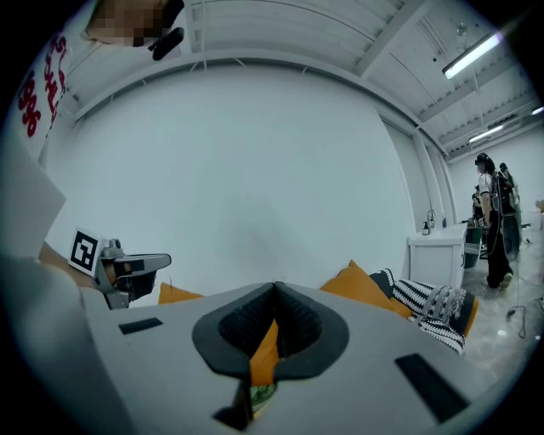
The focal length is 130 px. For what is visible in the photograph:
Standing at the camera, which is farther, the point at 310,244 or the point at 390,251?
the point at 390,251

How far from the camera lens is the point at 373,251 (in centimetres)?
80.7

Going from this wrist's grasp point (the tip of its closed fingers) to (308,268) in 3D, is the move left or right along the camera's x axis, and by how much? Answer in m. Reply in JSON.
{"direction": "right", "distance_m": 0.208}

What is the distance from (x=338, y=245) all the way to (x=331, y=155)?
0.644 m

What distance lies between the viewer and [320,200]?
2.516 feet

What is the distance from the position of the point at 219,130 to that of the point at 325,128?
2.633ft

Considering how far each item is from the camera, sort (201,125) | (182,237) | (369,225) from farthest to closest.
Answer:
(369,225) → (201,125) → (182,237)

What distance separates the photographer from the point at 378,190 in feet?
2.938

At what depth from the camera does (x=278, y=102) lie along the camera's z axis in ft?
2.714

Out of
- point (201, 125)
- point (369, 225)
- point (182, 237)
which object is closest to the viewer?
point (182, 237)

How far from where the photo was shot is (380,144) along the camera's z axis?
101.1 centimetres

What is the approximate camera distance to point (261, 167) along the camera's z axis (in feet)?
2.370

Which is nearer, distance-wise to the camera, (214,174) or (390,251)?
(214,174)

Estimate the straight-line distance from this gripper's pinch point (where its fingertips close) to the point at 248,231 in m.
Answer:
0.568

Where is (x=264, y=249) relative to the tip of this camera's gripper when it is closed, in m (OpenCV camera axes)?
(-0.039, 0.105, 0.558)

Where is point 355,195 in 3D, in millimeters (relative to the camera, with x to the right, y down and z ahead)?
(591, -168, 831)

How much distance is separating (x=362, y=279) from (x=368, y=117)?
168.7 centimetres

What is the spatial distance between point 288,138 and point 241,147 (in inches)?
12.64

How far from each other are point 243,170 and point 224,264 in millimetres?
524

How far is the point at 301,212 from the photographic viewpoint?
28.79 inches

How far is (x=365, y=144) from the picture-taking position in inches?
37.32

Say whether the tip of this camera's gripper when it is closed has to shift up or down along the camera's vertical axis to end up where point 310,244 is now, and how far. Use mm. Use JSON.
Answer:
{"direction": "down", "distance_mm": 91}

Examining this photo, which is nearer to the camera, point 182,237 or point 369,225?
point 182,237

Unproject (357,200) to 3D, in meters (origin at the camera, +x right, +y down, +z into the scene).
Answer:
(0.602, -0.131, 0.829)

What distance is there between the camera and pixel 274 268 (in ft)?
2.166

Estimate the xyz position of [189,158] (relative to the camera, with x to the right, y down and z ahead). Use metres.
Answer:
(-0.505, -0.364, 0.650)

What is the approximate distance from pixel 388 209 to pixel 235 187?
1230 mm
